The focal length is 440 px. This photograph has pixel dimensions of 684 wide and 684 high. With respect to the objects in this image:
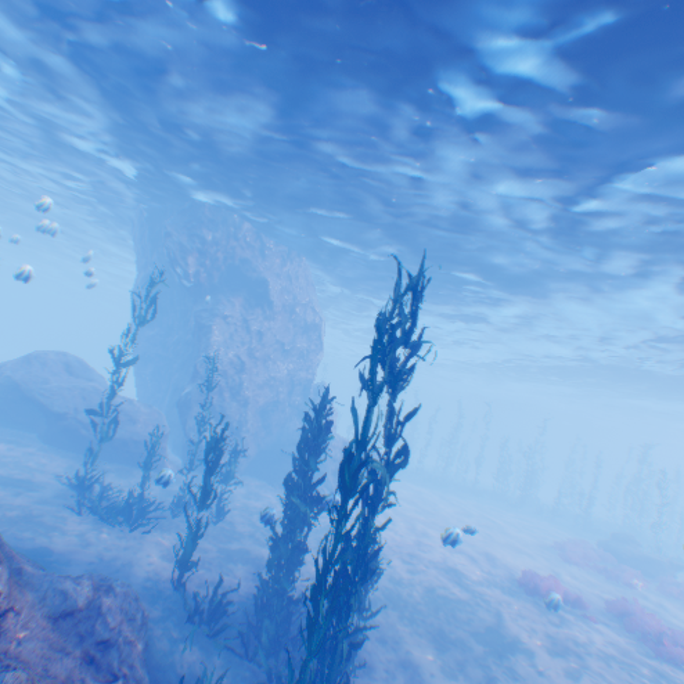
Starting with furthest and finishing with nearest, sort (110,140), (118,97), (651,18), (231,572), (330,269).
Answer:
1. (330,269)
2. (110,140)
3. (118,97)
4. (231,572)
5. (651,18)

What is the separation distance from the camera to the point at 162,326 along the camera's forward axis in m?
25.5

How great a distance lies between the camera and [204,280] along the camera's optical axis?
22.0 m

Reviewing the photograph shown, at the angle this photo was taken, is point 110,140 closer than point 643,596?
Yes

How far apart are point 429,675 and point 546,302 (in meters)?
18.8

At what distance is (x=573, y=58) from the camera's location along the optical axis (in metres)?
9.20

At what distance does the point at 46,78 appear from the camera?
14.5 m

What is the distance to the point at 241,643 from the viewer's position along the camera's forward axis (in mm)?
9366

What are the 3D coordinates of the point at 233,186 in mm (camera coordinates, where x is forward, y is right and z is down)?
(19103, -4690, -6646)

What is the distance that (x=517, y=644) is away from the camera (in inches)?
466

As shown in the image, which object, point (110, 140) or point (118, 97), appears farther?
point (110, 140)

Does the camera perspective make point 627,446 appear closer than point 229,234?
No

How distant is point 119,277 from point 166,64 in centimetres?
4546

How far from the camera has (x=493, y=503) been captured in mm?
37587

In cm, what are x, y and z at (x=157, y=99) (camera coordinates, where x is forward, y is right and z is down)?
(1411, -587, -766)

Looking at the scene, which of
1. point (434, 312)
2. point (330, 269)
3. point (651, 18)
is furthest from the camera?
point (434, 312)

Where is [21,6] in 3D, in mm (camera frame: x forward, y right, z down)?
(11520, -8300, -8657)

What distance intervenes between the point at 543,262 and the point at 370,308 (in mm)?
17316

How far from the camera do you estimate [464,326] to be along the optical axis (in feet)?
108

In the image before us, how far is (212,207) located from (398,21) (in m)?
14.7

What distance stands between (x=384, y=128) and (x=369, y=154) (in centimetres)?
151

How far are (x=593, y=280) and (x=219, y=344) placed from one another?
16.9m

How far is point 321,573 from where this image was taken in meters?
7.10
